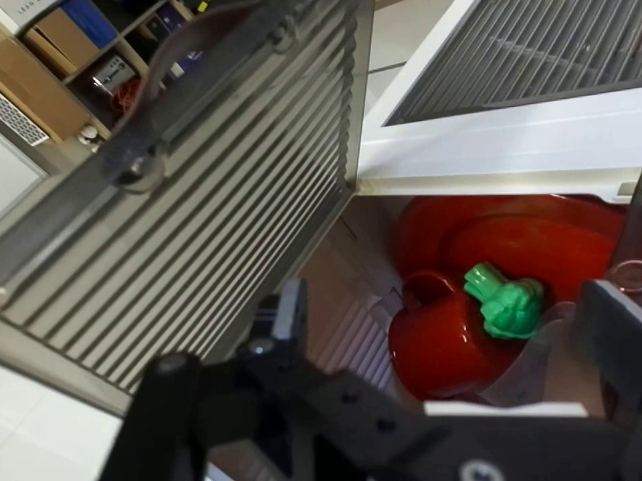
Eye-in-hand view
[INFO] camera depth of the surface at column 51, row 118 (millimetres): 1764
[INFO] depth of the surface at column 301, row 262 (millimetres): 357
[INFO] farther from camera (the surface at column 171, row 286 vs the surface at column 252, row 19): surface at column 171, row 286
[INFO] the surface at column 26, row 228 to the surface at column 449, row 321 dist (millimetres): 316
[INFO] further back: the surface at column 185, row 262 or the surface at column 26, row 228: surface at column 185, row 262
